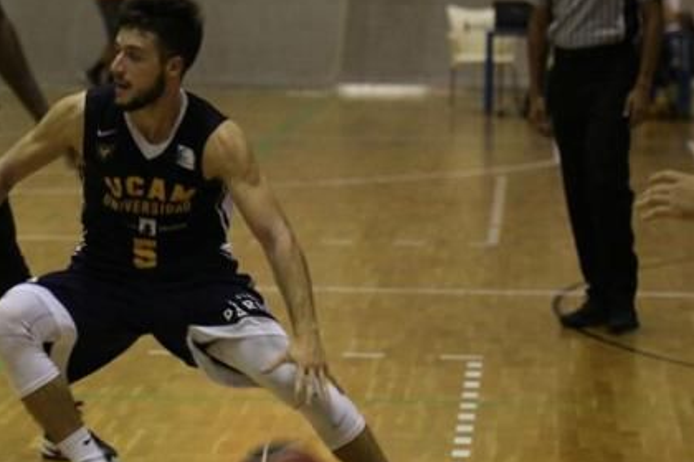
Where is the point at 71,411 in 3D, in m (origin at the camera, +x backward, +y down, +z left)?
(-6.15, 0.51, 0.78)

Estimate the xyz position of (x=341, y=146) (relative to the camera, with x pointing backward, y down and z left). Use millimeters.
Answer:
(-18754, -728, 50)

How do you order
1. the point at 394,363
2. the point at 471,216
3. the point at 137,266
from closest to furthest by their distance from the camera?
the point at 137,266
the point at 394,363
the point at 471,216

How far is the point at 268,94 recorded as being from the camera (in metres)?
24.7

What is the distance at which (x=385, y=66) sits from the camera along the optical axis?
25024 mm

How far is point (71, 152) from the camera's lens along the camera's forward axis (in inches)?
241

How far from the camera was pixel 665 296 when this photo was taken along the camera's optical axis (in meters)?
11.1

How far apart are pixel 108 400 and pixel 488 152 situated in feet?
34.1

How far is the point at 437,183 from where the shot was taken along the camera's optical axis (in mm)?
15985

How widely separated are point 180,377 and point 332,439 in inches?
117

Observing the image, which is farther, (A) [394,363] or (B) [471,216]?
(B) [471,216]

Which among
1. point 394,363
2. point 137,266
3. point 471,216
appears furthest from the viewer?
point 471,216

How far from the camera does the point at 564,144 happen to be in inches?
389

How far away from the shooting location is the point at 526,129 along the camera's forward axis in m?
20.7

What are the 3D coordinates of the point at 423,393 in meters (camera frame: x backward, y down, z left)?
(-8.54, 0.63, -0.29)

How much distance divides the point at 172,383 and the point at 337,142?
10478 mm

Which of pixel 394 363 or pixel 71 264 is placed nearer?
pixel 71 264

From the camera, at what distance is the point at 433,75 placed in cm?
2496

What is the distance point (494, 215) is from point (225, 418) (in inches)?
253

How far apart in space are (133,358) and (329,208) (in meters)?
5.25

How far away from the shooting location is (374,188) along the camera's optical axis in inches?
614

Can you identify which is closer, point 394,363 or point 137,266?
point 137,266

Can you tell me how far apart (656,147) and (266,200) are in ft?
43.1
